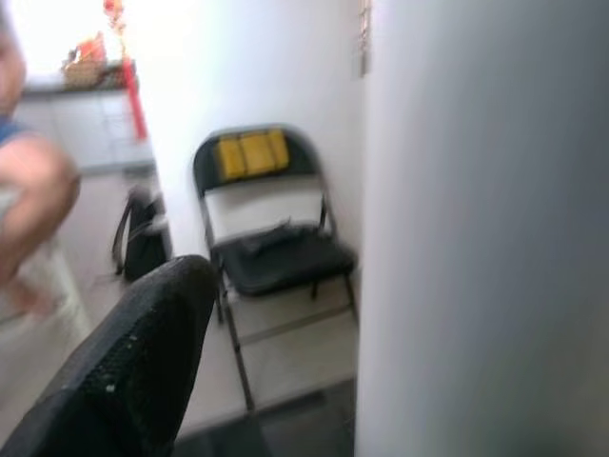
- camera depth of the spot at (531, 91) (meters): 0.07
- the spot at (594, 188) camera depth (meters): 0.07
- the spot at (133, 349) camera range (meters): 0.06
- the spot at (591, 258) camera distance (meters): 0.07
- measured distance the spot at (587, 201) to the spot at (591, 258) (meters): 0.01
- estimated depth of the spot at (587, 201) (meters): 0.07
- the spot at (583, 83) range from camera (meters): 0.07
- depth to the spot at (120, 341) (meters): 0.07
